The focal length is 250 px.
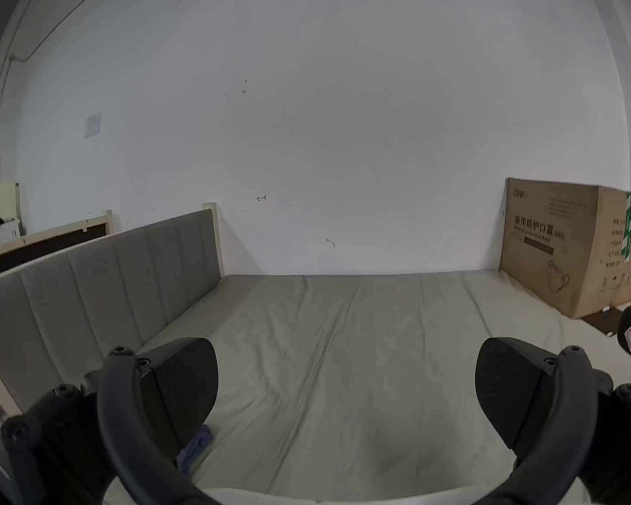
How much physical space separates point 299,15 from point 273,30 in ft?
0.524

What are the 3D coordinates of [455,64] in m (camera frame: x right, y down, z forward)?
(0.669, -0.922, 0.854)

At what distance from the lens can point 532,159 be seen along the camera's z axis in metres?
0.920

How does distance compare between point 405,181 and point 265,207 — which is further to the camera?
point 265,207

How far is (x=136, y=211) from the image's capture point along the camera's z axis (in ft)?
4.313

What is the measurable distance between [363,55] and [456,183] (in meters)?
0.779

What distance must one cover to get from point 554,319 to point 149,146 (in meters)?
2.106

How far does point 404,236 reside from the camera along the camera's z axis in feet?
3.764

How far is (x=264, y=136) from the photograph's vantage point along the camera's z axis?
1099 millimetres

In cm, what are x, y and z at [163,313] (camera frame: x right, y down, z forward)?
(-55.6, 23.1, 79.9)

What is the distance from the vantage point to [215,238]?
1.221 metres

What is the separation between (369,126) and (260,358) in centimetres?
102.5

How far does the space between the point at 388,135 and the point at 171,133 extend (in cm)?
116.2

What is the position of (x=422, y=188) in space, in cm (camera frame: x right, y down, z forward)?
(49.9, -29.8, 107.1)

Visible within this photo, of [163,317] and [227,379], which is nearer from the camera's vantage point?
[227,379]

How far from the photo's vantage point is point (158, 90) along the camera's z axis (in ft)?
3.560

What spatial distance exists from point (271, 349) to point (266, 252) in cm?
64.4

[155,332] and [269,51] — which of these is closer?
[155,332]

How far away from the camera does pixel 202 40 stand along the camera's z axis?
97.4cm

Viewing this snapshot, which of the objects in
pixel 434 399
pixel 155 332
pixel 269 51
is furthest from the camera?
pixel 269 51

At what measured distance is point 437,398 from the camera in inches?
17.78

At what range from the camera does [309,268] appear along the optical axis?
4.109ft

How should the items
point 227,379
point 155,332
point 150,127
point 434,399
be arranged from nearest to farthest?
point 434,399
point 227,379
point 155,332
point 150,127
